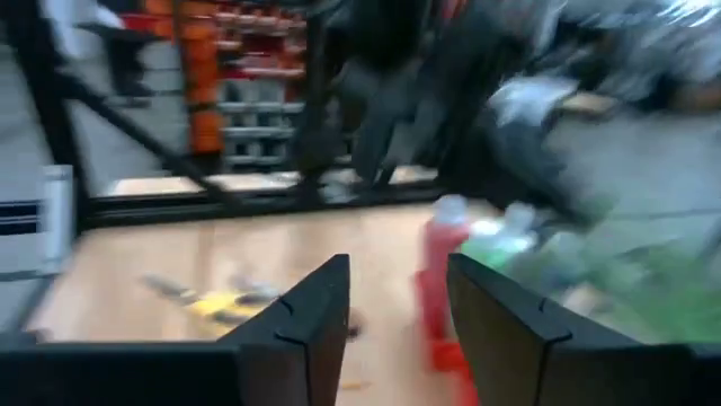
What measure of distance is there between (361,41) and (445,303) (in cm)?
27.9

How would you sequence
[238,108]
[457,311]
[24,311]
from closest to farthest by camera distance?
[457,311], [24,311], [238,108]

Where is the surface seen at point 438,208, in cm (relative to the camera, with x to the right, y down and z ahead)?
(8.3, 0.3, 39.5)

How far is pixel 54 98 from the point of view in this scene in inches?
18.32

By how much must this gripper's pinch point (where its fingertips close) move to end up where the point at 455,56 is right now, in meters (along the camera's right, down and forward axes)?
(0.046, -0.109, 0.112)

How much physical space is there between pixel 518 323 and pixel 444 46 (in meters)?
0.199

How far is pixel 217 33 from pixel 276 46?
349mm

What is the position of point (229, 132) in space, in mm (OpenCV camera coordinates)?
(-806, -437, 2187)

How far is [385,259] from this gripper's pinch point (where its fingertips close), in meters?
0.455

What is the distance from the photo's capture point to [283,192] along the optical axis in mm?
683

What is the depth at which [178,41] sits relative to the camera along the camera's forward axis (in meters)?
2.114

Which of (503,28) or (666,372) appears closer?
(666,372)

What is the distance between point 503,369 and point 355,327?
1.250ft

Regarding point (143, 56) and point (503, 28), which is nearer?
point (503, 28)

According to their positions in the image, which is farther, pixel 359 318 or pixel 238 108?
pixel 238 108

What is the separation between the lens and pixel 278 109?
207.4 cm

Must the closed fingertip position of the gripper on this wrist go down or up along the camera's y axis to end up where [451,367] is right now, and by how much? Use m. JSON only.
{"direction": "down", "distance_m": 0.155}

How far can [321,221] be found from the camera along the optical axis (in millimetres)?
644

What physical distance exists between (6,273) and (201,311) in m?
0.267

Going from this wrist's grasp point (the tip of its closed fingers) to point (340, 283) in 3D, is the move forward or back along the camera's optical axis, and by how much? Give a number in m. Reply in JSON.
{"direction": "back", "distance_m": 0.025}

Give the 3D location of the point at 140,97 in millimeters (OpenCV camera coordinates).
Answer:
(-1562, -754, 2527)

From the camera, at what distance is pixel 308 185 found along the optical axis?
0.674 meters

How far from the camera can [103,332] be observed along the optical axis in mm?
396

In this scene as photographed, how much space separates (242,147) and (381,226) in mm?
1776

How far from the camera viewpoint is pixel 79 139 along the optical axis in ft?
1.656

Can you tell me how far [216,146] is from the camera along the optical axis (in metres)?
2.377

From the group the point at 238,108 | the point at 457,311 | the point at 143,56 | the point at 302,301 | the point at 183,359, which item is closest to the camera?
the point at 183,359
